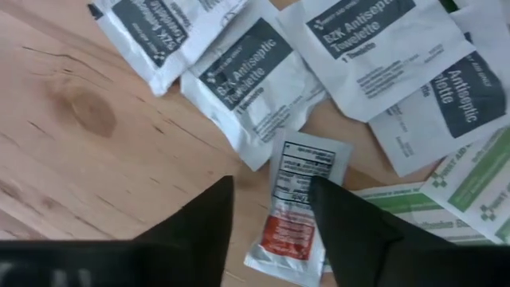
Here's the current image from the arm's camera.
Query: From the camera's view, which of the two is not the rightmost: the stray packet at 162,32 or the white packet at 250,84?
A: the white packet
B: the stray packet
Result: B
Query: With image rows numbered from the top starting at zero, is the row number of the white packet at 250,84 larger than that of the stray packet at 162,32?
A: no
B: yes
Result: B
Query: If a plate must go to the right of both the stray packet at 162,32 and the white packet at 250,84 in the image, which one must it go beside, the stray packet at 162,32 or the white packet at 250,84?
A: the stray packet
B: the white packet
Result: B
